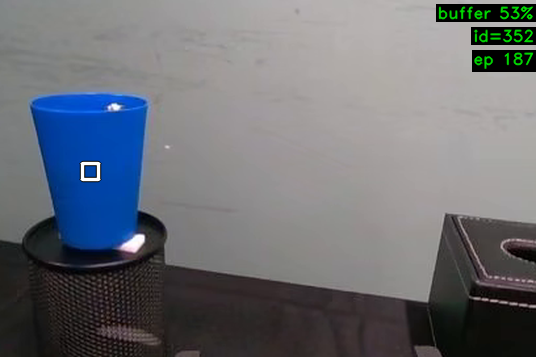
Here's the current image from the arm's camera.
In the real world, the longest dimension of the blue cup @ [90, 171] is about 95 millimetres.
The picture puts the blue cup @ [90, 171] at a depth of 272 millimetres.
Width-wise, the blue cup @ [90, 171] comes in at 52 millimetres.
